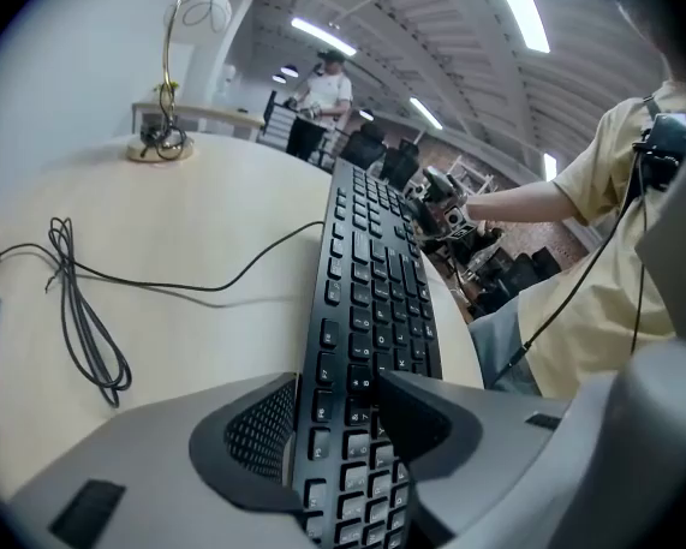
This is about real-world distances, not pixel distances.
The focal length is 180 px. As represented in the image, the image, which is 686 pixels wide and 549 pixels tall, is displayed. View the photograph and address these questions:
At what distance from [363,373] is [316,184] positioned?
1.542 feet

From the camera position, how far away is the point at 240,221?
8.58 inches

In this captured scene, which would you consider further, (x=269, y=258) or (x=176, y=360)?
(x=269, y=258)

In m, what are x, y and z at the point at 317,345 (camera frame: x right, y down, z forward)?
(-0.015, 0.041, 0.100)

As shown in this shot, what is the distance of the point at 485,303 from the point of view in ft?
3.972

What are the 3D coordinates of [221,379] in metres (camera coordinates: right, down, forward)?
(-0.084, 0.072, 0.100)

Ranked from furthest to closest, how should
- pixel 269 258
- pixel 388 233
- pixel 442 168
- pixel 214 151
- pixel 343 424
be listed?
pixel 442 168 → pixel 214 151 → pixel 269 258 → pixel 388 233 → pixel 343 424

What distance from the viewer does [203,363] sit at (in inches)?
3.93

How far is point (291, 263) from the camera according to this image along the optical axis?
21.0 centimetres

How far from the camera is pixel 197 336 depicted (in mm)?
109

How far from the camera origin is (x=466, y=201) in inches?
11.99

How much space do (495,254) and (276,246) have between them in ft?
11.969

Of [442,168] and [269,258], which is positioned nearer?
[269,258]

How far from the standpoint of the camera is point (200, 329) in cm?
11.4

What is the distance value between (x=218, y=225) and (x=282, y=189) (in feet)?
0.616

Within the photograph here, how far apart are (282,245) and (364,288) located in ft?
0.477

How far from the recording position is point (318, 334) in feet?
0.337

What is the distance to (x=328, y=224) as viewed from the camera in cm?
13.3

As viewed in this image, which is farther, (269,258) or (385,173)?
(385,173)

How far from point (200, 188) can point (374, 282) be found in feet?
0.980

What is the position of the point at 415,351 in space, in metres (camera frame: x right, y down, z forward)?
(0.050, 0.053, 0.116)

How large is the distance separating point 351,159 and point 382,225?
7.282ft

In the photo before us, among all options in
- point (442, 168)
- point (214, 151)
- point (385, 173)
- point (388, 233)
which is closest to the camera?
point (388, 233)
